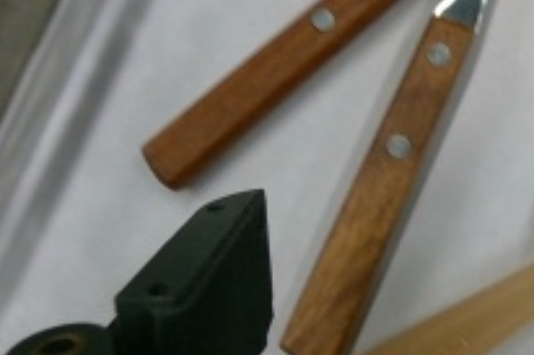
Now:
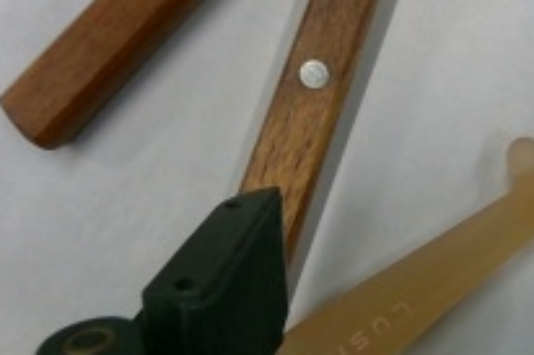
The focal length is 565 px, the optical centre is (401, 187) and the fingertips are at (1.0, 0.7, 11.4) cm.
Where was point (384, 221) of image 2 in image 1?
[445, 270]
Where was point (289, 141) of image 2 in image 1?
[374, 198]
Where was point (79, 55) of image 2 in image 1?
[210, 117]
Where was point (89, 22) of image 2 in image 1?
[222, 92]
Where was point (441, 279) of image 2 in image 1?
[490, 322]
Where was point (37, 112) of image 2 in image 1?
[171, 160]
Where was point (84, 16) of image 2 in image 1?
[219, 87]
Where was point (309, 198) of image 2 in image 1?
[385, 246]
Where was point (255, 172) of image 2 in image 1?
[344, 221]
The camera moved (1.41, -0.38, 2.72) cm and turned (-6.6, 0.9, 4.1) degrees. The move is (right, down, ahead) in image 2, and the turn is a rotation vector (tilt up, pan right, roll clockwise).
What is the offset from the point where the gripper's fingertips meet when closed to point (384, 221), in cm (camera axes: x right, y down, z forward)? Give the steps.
Same point in image 1: (445, 270)
Lens distortion: small
Corrected for the turn = (445, 270) rotated by (6.6, -0.9, -4.1) degrees = (439, 201)
Parallax in x = 439 - 384 = 55 px
Pixels from centre = 439 - 401 = 38 px
Depth = (focal length * move right - pixels from centre * move ahead) / parallax = (565 * 1.41 - 38 * 2.72) / 55 = (796.65 - 103.36) / 55 = 693.29 / 55 = 12.6 cm
Right of the camera = (x - centre x) * depth / focal length = (384 - 401) * 12.6 / 565 = -0.4 cm
Down from the camera = (y - centre y) * depth / focal length = (221 - 187) * 12.6 / 565 = 0.8 cm
Offset = (right, down, depth) - fingertips = (-0.4, 0.8, 12.6) - (1.0, 0.7, 11.4) = (-1.4, 0.1, 1.2) cm
Between the fingers? maybe
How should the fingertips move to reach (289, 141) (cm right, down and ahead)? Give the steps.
Same point in image 1: (374, 198)
Lens distortion: small
Corrected for the turn = (374, 198) rotated by (6.6, -0.9, -4.1) degrees = (363, 135)
Parallax in x = 363 - 289 = 74 px
Pixels from centre = 363 - 401 = -38 px
Depth = (focal length * move right - pixels from centre * move ahead) / parallax = (565 * 1.41 - (-38) * 2.72) / 74 = (796.65 - (-103.36)) / 74 = 900.01 / 74 = 12.2 cm
Right of the camera = (x - centre x) * depth / focal length = (289 - 401) * 12.2 / 565 = -2.4 cm
Down from the camera = (y - centre y) * depth / focal length = (141 - 187) * 12.2 / 565 = -1.0 cm
Offset = (right, down, depth) - fingertips = (-2.4, -1.0, 12.2) - (1.0, 0.7, 11.4) = (-3.4, -1.7, 0.8) cm
Between the fingers? maybe
